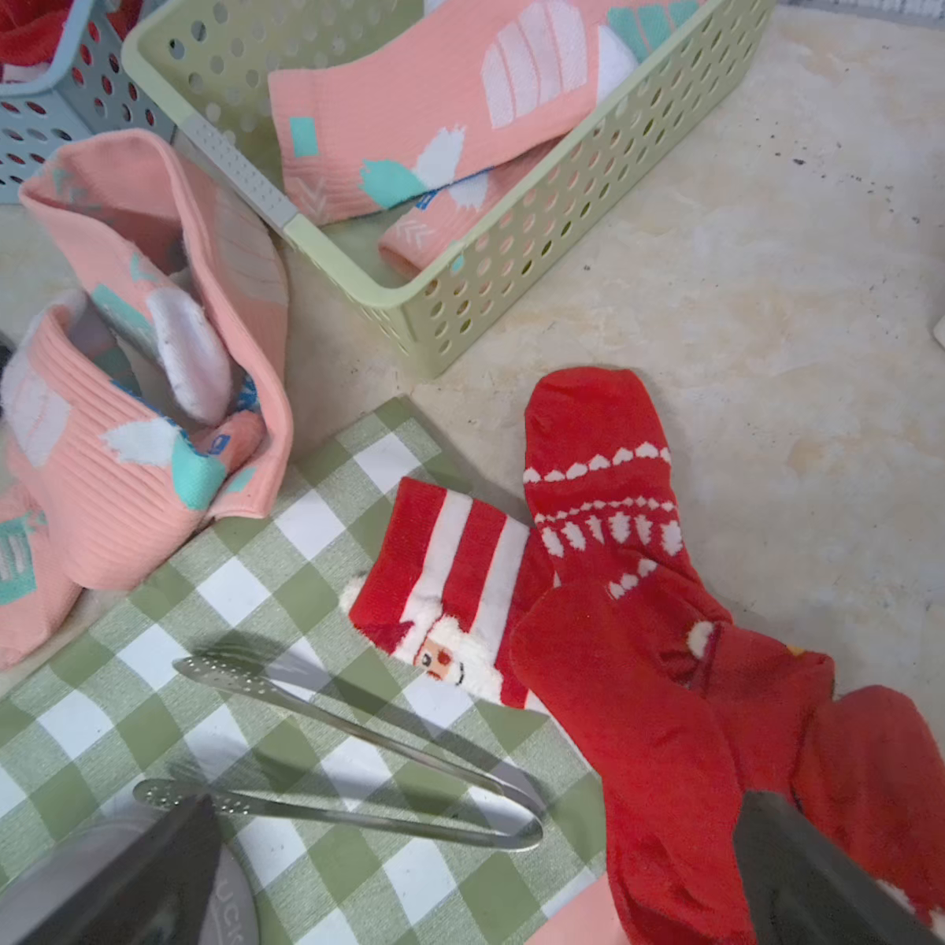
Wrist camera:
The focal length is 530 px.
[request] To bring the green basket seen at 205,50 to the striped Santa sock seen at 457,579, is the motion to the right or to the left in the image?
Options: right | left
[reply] right
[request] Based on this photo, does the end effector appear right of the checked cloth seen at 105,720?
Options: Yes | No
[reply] Yes
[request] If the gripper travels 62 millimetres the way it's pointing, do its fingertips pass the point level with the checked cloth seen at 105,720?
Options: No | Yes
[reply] No
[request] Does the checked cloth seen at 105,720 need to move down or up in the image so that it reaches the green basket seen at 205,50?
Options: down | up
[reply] up
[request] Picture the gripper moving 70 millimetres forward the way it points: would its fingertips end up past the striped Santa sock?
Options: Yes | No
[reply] No
